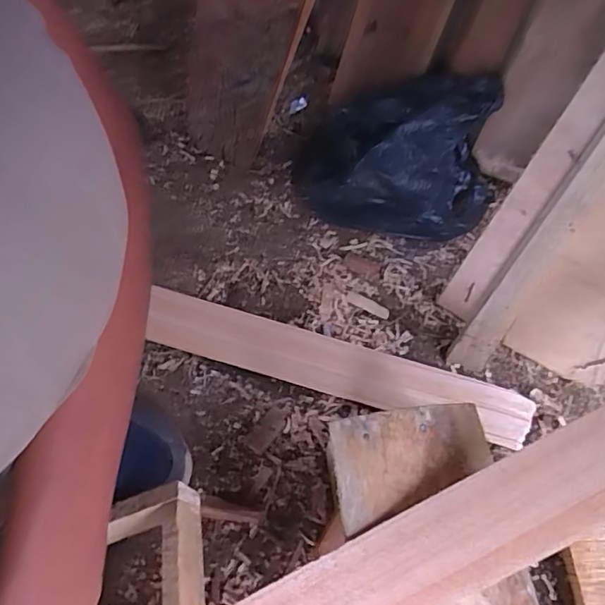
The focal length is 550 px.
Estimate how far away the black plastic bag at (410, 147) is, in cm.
63.2
